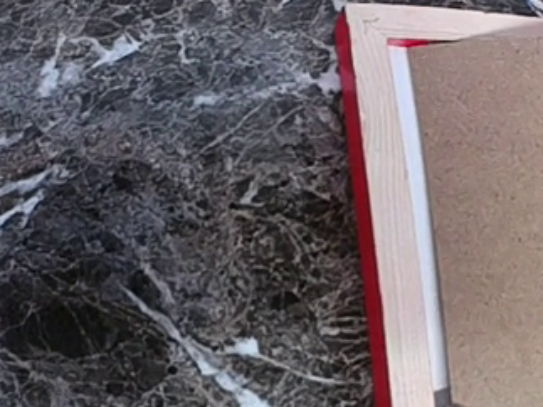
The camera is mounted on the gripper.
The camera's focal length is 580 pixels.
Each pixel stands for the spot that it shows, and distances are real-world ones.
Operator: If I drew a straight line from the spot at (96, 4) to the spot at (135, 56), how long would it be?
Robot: ~0.031 metres
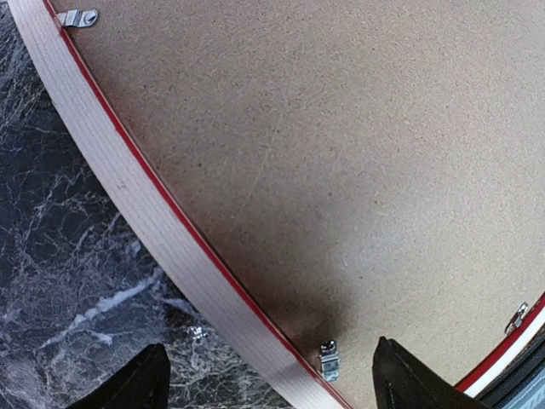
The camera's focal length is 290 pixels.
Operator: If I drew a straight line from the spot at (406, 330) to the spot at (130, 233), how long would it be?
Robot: ~0.129 metres
